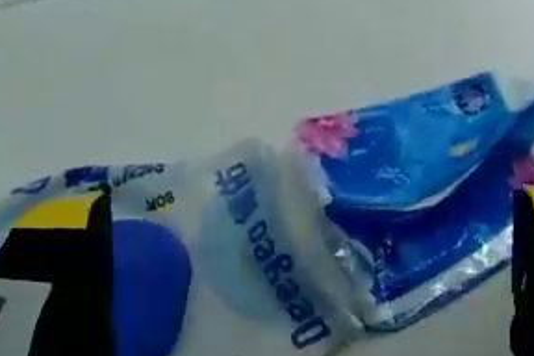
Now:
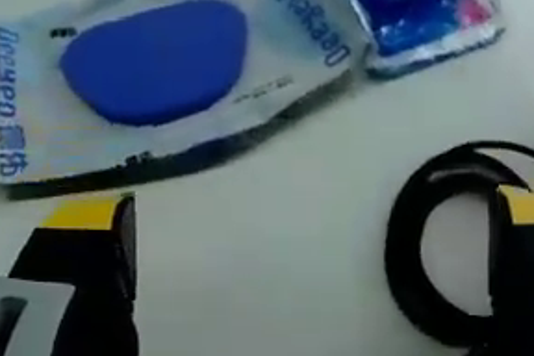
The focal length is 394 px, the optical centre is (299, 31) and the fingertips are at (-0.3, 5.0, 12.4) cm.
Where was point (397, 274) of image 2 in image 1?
out of view
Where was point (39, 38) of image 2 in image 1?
out of view
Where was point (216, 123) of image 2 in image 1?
out of view
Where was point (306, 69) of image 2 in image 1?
[265, 348]
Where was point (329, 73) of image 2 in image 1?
out of view
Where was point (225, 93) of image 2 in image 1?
out of view
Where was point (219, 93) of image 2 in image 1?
out of view
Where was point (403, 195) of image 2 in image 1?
out of view
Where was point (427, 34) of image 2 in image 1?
[462, 247]
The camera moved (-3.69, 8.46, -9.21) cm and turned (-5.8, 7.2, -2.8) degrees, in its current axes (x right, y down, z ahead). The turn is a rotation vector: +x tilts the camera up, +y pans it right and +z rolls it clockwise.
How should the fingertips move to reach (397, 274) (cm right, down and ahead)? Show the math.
Same point in image 1: out of view, so can't triangulate
Depth ≈ 14.9 cm
Right of the camera ≈ 4.4 cm
Down from the camera ≈ 11.0 cm
From the fingertips = (right, down, depth) - fingertips = (4.4, 11.0, 14.9) - (-0.3, 5.0, 12.4) = (4.7, 6.0, 2.5) cm
Between the fingers? no
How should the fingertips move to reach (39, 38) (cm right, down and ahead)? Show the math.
Same point in image 1: out of view, so can't triangulate
Depth ≈ 18.9 cm
Right of the camera ≈ -14.8 cm
Down from the camera ≈ 0.4 cm
From the fingertips = (right, down, depth) - fingertips = (-14.8, 0.4, 18.9) - (-0.3, 5.0, 12.4) = (-14.5, -4.6, 6.5) cm
Between the fingers? no
